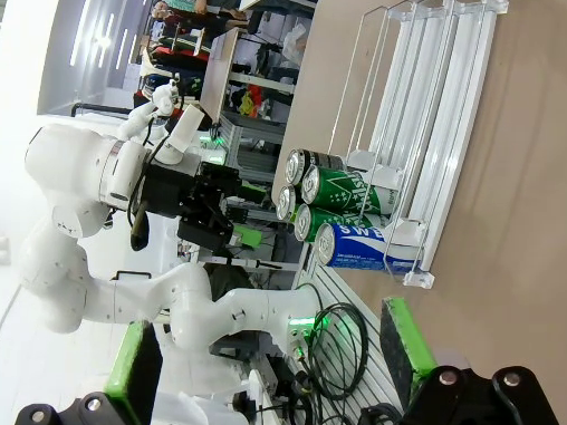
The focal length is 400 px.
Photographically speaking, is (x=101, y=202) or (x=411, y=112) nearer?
(x=101, y=202)

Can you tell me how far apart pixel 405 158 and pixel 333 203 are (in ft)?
0.437

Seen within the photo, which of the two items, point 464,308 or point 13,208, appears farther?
point 13,208

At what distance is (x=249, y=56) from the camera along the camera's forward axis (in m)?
4.521

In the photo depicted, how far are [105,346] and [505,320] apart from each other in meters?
3.607

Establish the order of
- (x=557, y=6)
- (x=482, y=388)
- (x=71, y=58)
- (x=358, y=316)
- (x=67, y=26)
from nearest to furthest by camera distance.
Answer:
(x=482, y=388)
(x=557, y=6)
(x=358, y=316)
(x=67, y=26)
(x=71, y=58)

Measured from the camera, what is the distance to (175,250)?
2.889m

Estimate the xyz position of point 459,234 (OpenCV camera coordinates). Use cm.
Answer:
(21.1, 2.7, 45.7)

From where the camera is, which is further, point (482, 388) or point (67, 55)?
point (67, 55)

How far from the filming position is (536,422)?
0.074 m

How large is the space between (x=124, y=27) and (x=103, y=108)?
86.53 inches

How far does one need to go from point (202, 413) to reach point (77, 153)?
87.7 cm

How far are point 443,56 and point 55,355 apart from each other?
3.536 meters

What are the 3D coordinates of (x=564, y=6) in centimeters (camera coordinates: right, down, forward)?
(29.8, -22.0, 31.7)

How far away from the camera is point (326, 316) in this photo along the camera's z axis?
1019 mm

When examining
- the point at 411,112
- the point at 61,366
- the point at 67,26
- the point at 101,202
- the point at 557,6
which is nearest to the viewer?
the point at 557,6

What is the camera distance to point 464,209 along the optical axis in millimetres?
454

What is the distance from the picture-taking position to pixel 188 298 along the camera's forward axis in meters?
0.948

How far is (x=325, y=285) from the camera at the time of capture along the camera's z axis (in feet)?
3.519

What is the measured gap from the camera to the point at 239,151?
9.377ft

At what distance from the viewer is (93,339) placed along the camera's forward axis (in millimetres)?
3287

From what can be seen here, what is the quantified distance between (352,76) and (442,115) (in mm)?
313

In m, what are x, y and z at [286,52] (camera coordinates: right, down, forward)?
(0.013, -0.990, 2.391)
